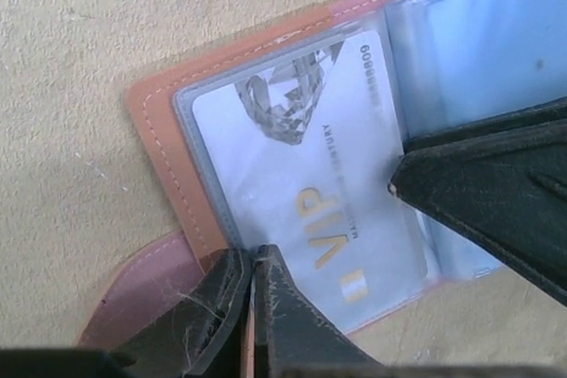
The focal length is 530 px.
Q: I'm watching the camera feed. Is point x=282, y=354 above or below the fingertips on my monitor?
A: Point x=282, y=354 appears below the fingertips in the photo.
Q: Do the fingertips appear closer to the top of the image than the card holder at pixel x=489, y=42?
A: No.
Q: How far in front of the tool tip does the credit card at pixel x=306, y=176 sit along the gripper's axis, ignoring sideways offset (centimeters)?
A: 1.7 centimeters forward.
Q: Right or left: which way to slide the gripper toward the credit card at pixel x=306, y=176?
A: Going by the photo, right.
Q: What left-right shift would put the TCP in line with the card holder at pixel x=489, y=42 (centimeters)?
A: It's 6.9 centimeters to the right.
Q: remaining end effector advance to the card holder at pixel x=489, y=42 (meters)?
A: About 0.051 meters.
